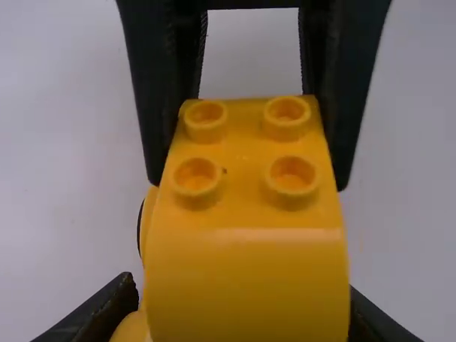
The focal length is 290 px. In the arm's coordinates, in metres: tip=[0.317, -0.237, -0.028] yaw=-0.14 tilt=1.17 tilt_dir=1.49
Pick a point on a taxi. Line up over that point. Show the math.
Taxi: at (249, 289)
Going straight down, the gripper lands at: (223, 289)
Error right in the picture: about 0.012 m
Error up in the picture: about -0.018 m
Picture right, in the arm's axes = (cos(yaw), sin(yaw)) = (cos(-0.14), sin(-0.14)) = (0.990, -0.140)
Picture up, in the arm's axes = (-sin(yaw), cos(yaw)) = (0.140, 0.990)
Move = error right * picture right + error up * picture up = 0.012 * (0.990, -0.140) + (-0.018) * (0.140, 0.990) = (0.009, -0.019) m
New position = tip + move = (0.317, -0.237) + (0.009, -0.019) = (0.326, -0.256) m
Distance to move = sqrt(0.009^2 + (-0.019)^2) = 0.021 m
Lined up before the move (within 0.02 m)? 0.021 >= 0.02, so no
